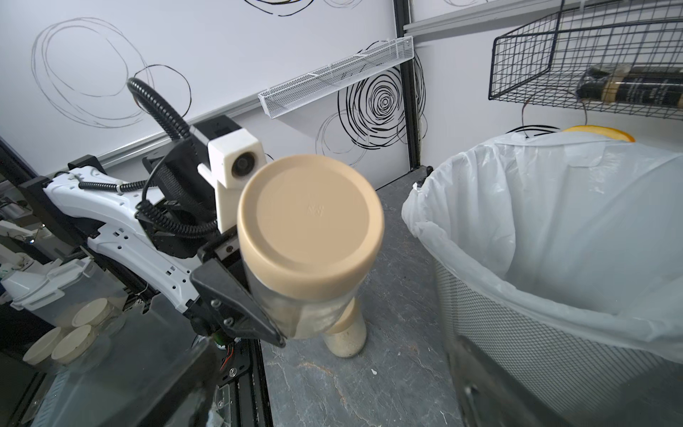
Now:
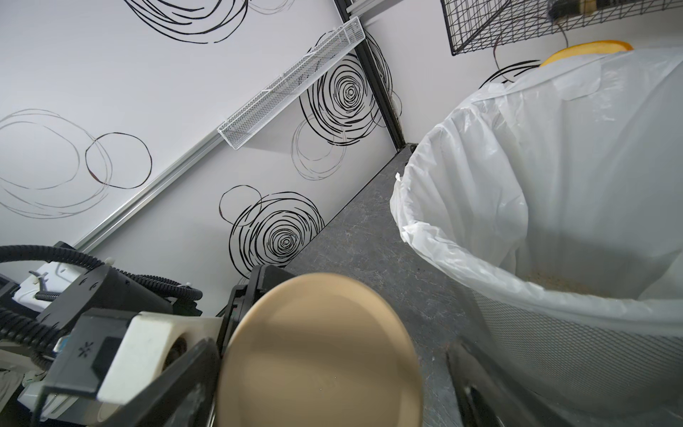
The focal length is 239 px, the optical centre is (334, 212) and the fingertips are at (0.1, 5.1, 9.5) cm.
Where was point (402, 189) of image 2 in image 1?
[420, 195]
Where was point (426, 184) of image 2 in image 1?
[440, 198]
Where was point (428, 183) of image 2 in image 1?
[442, 197]
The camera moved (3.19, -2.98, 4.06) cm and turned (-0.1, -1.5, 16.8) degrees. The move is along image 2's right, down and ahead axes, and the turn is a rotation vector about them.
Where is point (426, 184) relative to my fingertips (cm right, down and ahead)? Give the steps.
Same point in image 1: (440, 198)
Lens distortion: small, but non-square pixels can throw off triangulation
Depth by eye ≈ 26.9 cm
Right of the camera ≈ 10.4 cm
Down from the camera ≈ -2.9 cm
From the fingertips = (right, down, depth) − fingertips = (10.4, -2.9, 26.9) − (0.1, 5.1, 9.5) = (10.3, -8.0, 17.4) cm
Between the fingers? no
